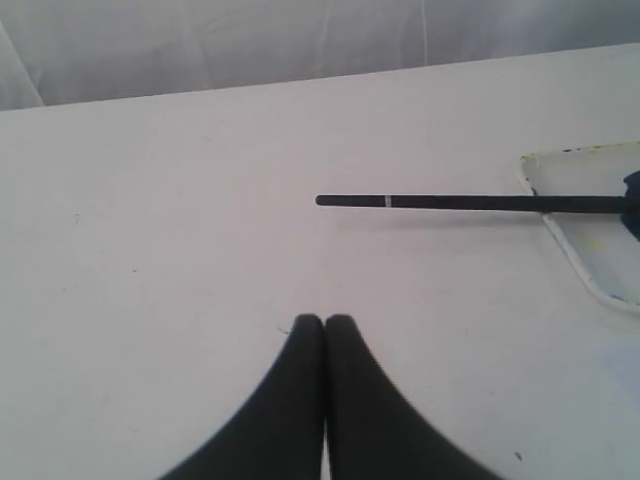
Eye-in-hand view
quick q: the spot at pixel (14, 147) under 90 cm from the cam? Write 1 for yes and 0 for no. 1
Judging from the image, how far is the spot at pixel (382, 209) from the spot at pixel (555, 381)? 19.7 cm
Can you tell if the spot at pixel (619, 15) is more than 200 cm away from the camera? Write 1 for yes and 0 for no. 0
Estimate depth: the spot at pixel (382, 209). 44.0 cm
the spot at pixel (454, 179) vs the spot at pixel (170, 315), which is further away the spot at pixel (454, 179)
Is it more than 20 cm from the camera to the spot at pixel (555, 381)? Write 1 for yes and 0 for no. 1
